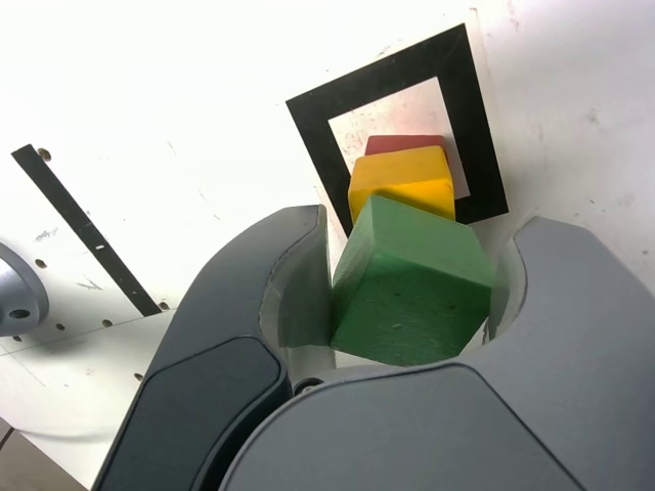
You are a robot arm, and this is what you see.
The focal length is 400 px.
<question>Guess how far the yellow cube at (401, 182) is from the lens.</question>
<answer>About 6.0in.</answer>
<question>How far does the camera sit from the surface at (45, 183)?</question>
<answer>About 10.8in.</answer>
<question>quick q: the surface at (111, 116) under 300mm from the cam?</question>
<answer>Yes.</answer>
